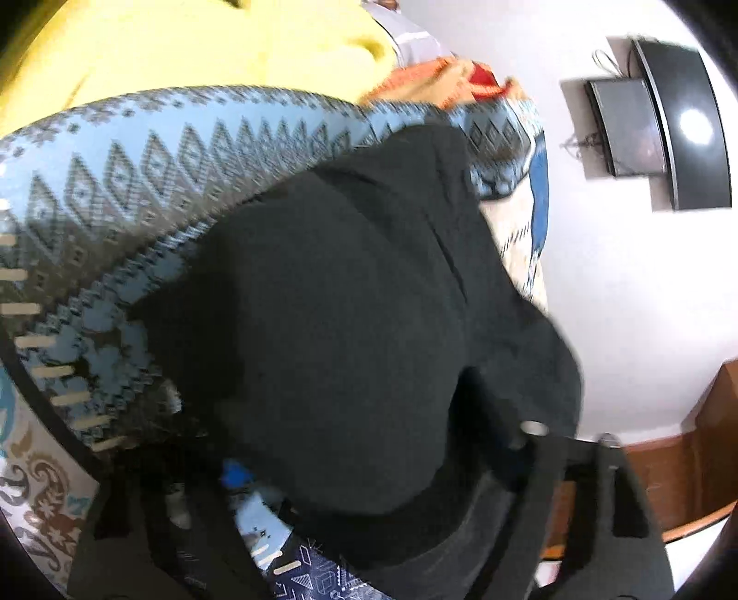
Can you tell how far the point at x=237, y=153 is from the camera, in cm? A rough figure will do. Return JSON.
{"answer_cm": 9}
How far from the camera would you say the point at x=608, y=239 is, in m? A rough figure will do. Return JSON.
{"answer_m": 0.87}
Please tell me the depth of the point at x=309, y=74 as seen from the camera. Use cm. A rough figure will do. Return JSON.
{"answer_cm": 11}
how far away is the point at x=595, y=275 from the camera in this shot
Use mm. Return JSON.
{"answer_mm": 983}
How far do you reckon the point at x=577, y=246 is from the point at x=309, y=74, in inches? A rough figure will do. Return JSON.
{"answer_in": 50}
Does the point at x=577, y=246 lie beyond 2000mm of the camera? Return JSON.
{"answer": false}
